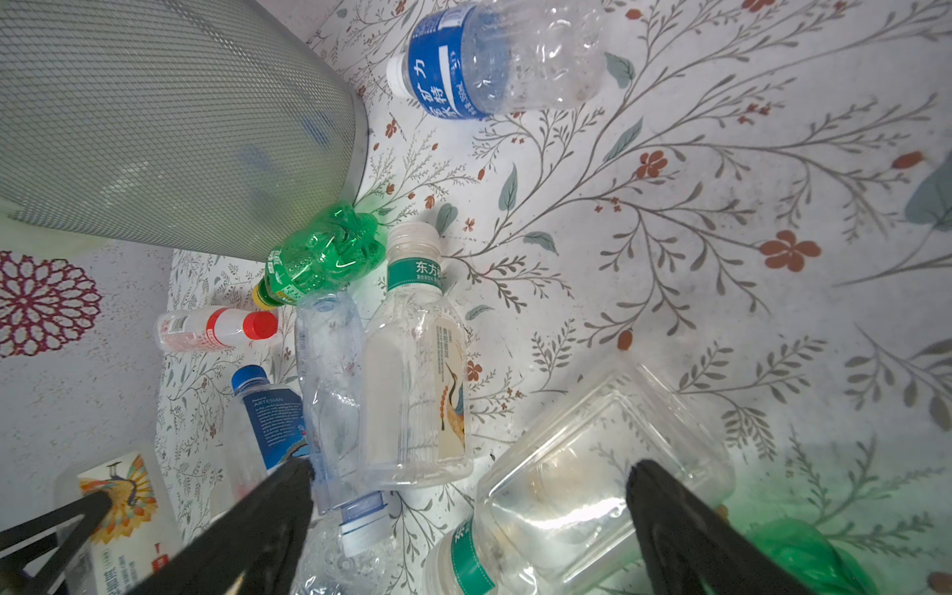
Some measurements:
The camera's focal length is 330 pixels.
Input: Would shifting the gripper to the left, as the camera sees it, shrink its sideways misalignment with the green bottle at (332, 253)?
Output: yes
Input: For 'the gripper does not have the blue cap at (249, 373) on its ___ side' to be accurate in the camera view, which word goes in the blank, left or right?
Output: right
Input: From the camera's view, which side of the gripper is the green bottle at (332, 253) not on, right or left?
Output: right
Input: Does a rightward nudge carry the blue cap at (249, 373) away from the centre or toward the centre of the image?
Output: toward the centre
